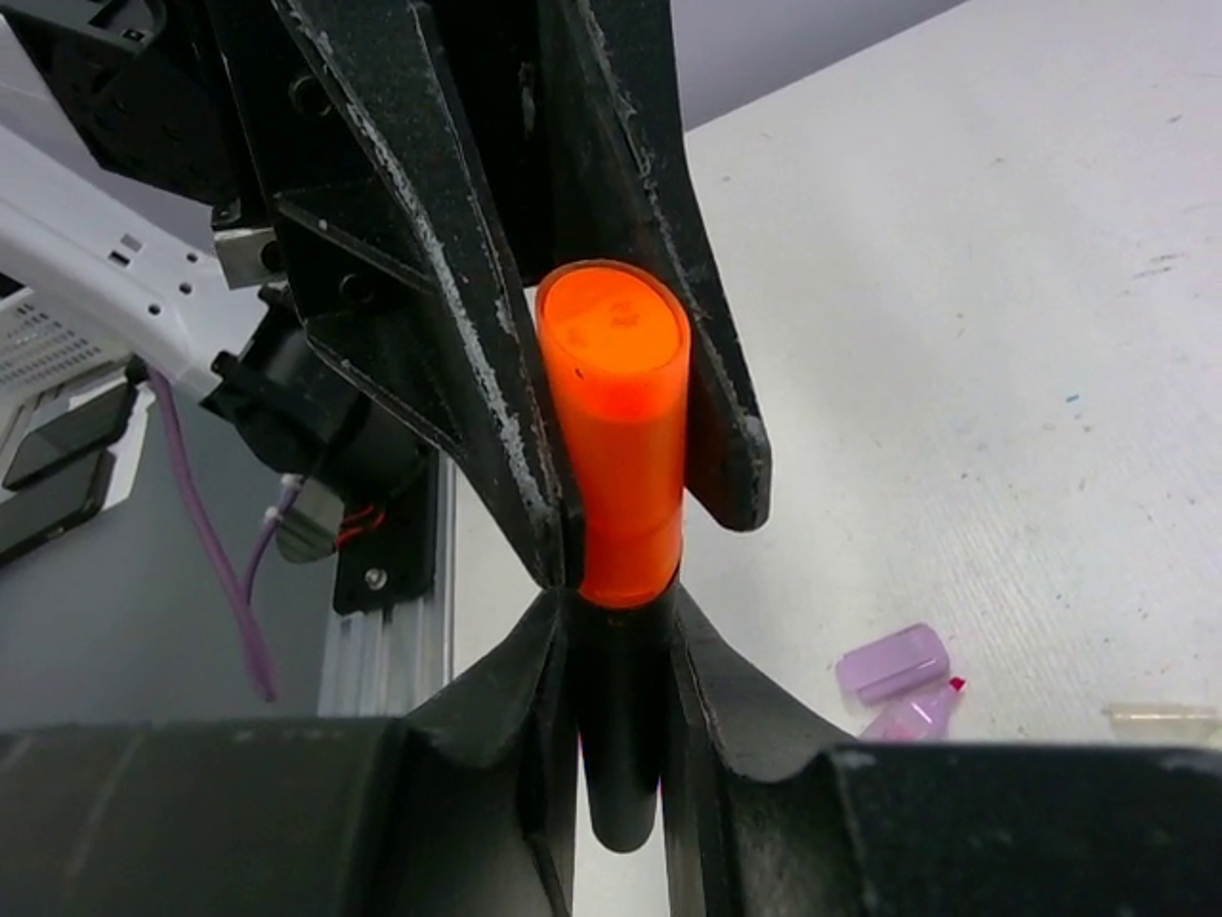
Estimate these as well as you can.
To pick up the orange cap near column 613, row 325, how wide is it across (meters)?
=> 0.012 meters
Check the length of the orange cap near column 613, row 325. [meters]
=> 0.038 meters
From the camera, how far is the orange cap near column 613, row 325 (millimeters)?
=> 74 millimeters
